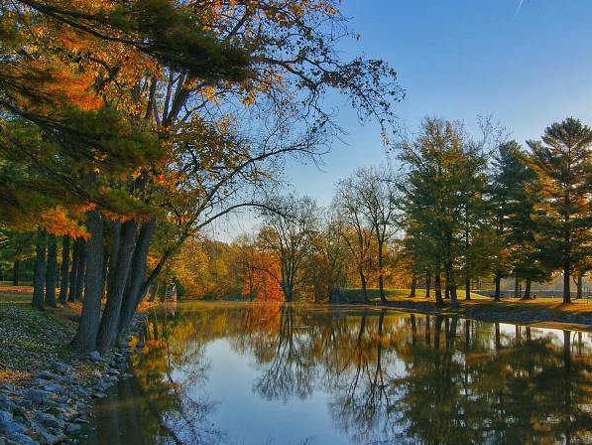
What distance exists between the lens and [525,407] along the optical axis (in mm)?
10608

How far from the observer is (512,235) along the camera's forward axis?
40706mm

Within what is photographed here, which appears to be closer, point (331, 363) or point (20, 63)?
point (20, 63)

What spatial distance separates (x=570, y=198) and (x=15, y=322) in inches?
1252

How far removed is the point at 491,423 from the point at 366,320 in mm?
25387

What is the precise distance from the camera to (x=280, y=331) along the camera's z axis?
91.7 ft

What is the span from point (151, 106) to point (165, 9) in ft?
27.0

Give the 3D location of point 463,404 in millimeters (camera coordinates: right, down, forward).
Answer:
(3084, 3332, 10958)

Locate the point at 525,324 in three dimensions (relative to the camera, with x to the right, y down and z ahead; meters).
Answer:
(12.50, 5.54, 32.15)

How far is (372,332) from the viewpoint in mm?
26683

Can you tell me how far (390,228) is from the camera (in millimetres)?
52360

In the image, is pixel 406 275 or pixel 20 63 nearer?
pixel 20 63

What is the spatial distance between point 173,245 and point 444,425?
1115cm

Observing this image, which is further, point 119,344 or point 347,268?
point 347,268

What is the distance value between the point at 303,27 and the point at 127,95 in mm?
5989

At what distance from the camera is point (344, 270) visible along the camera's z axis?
61.0 metres

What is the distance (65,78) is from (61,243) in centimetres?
2155

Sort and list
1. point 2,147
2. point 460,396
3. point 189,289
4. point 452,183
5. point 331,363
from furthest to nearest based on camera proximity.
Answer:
point 189,289, point 452,183, point 331,363, point 460,396, point 2,147

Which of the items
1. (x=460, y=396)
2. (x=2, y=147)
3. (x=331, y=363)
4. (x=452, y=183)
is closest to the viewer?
(x=2, y=147)

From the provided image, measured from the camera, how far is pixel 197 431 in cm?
969

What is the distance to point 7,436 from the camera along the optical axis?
26.1ft

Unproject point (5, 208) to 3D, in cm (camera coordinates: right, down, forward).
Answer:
(-350, -18, 767)

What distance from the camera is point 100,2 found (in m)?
7.42
